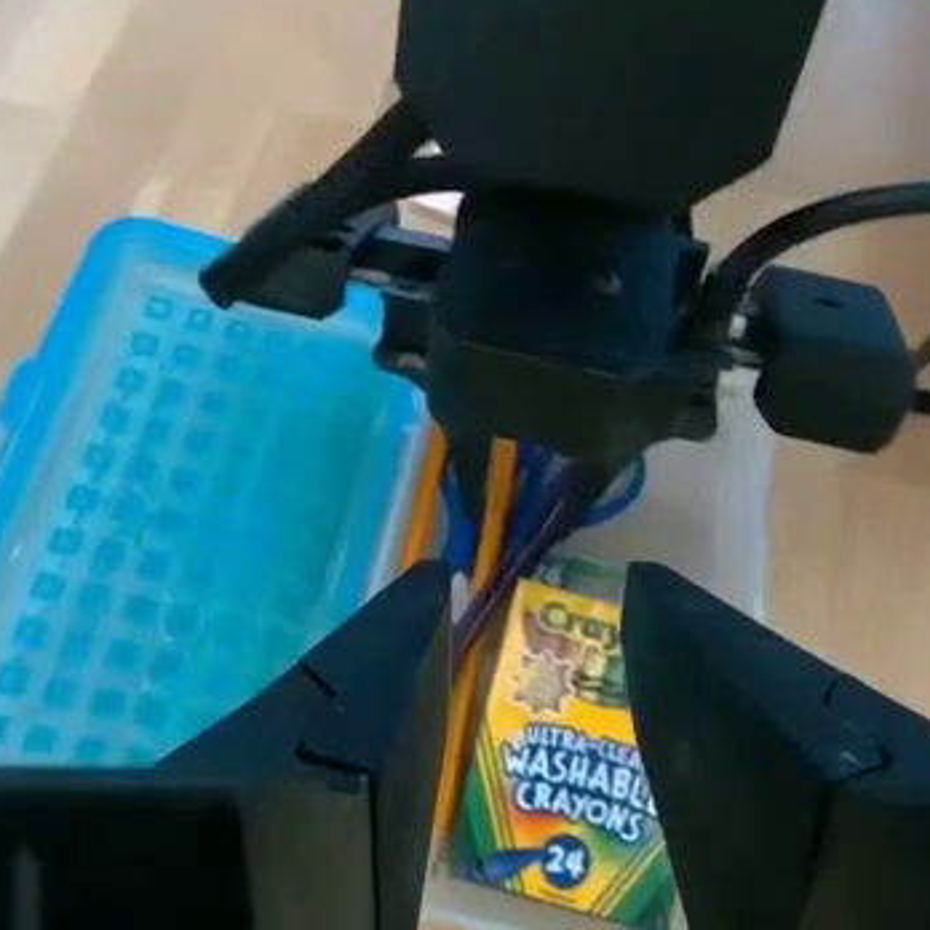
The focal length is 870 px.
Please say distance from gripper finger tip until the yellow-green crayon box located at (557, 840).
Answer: That's about 19.2 centimeters.
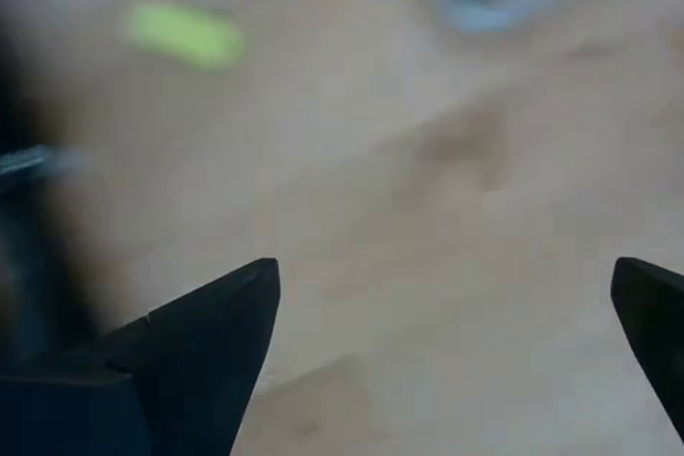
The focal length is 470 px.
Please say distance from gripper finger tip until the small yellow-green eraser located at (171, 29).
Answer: That's about 20.8 centimeters.
